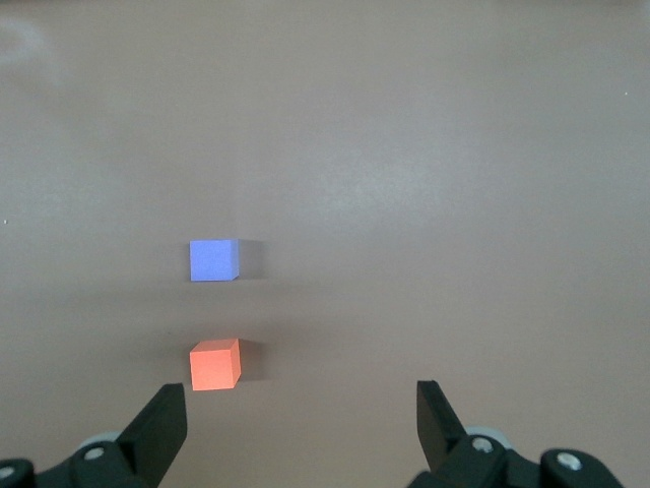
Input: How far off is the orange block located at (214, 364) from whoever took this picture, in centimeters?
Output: 59.0 centimeters.
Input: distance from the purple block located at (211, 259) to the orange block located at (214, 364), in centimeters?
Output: 15.8 centimeters.
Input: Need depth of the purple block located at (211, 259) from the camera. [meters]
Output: 0.578 meters.
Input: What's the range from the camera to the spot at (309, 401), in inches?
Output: 26.0 inches.
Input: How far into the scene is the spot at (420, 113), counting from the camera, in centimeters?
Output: 63.6 centimeters.
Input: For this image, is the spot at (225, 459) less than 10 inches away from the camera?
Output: No.
